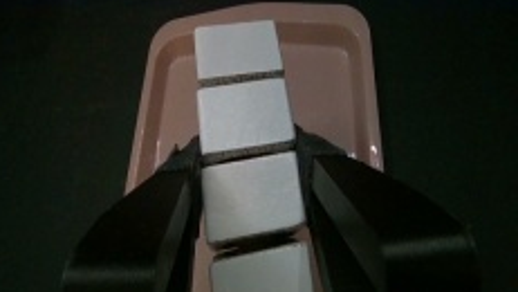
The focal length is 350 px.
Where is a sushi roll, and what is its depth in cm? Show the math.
Pixel: (243, 115)
Opposite edges: (203, 186), (297, 176)
Apparent size = sqrt((297 - 203)**2 + (186 - 176)**2) = 95 px
Physical size ~ 3.3 cm
Depth = focal length * physical size / apparent size = 350 * 3.3 / 95 = 12.2 cm
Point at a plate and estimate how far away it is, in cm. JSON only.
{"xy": [344, 93], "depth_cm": 22.0}
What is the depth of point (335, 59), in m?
0.229
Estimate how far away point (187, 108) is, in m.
0.237
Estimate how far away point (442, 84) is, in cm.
21.0
